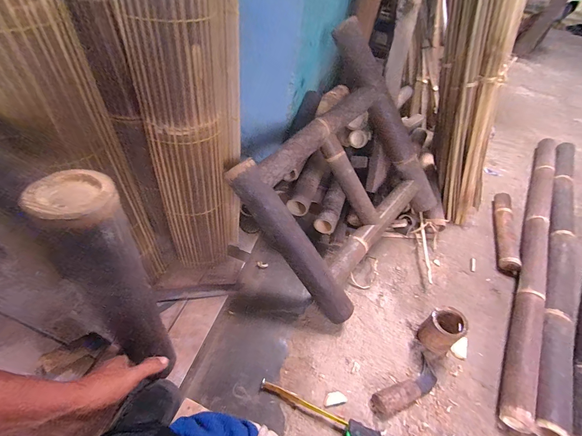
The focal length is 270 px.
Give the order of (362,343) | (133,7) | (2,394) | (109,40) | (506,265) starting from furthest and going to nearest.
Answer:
(506,265) > (362,343) > (109,40) > (133,7) > (2,394)

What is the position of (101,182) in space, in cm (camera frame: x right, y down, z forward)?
(-20.2, -3.7, 28.9)

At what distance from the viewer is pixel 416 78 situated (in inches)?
50.36

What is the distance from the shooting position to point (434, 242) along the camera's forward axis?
3.247 ft

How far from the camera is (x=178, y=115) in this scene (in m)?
0.480

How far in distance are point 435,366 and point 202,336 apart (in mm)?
619

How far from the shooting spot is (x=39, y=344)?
1.987 feet

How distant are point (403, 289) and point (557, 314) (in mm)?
417

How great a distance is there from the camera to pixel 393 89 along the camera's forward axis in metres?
1.016

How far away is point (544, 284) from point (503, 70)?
644mm

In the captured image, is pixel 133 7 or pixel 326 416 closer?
pixel 133 7

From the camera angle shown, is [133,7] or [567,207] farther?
[567,207]

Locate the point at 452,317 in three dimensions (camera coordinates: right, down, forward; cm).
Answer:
(42.5, 26.3, 72.3)

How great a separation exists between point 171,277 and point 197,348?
20.9 centimetres

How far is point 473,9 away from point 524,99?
69.17 inches

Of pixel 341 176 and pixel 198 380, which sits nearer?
pixel 198 380

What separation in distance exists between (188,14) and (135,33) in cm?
8.4

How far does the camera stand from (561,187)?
1.151m

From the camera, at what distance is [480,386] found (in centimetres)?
72.4

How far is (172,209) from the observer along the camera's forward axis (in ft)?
2.026

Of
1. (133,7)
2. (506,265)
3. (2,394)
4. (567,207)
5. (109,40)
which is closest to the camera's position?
(2,394)

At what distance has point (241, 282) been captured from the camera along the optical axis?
81.8 cm

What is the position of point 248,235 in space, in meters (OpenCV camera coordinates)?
(-0.131, 0.055, 0.842)
